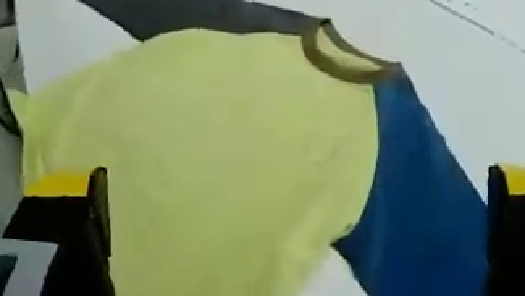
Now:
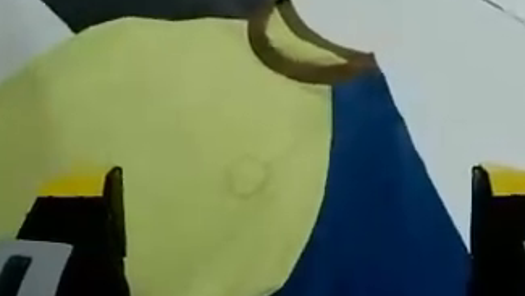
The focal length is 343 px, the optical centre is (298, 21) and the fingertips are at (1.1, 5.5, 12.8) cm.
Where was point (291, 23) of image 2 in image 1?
[334, 39]
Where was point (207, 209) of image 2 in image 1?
[287, 178]
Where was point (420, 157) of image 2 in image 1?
[444, 140]
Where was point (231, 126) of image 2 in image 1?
[299, 115]
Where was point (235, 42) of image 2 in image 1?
[292, 52]
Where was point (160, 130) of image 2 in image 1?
[239, 118]
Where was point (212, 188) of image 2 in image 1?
[289, 162]
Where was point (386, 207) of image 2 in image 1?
[423, 174]
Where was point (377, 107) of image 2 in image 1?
[408, 102]
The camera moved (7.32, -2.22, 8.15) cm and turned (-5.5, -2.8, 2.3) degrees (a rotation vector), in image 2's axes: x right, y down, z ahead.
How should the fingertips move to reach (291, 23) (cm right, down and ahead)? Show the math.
Match in image 1: (334, 39)
Lens distortion: small
Corrected for the turn = (334, 39) rotated by (5.5, 2.8, -2.3) degrees = (351, 4)
Shift in x = 351 - 291 = 60 px
Pixels from centre = 351 - 298 = 53 px
Depth = (focal length * move right - pixels from centre * move ahead) / shift = (343 * 7.32 - 53 * 8.15) / 60 = (2510.76 - 431.95) / 60 = 2078.81 / 60 = 34.6 cm
Right of the camera = (x - centre x) * depth / focal length = (291 - 298) * 34.6 / 343 = -0.7 cm
Down from the camera = (y - centre y) * depth / focal length = (23 - 21) * 34.6 / 343 = 0.2 cm
From the fingertips = (right, down, depth) - fingertips = (-0.7, 0.2, 34.6) - (1.1, 5.5, 12.8) = (-1.8, -5.3, 21.8) cm
Between the fingers? no
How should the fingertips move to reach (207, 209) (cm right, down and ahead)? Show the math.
Match in image 1: (287, 178)
Lens distortion: too large to triangulate
Depth ≈ 20.7 cm
Right of the camera ≈ -6.4 cm
Down from the camera ≈ 13.1 cm
From the fingertips = (right, down, depth) - fingertips = (-6.4, 13.1, 20.7) - (1.1, 5.5, 12.8) = (-7.5, 7.6, 7.9) cm
Between the fingers? no
